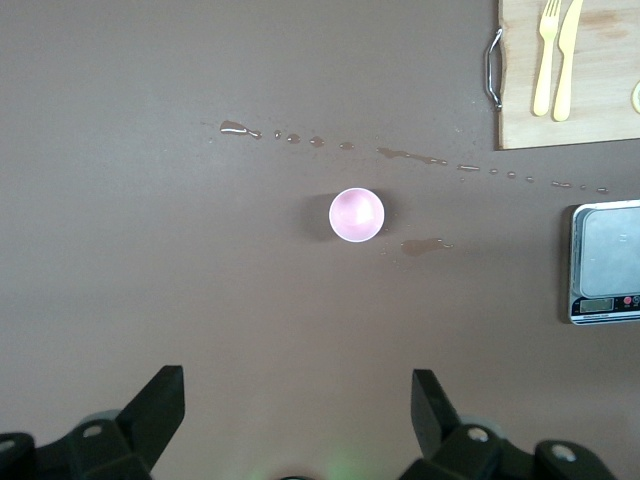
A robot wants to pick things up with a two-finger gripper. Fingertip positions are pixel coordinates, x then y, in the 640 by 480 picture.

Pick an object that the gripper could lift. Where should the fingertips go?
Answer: [[328, 227], [384, 223]]

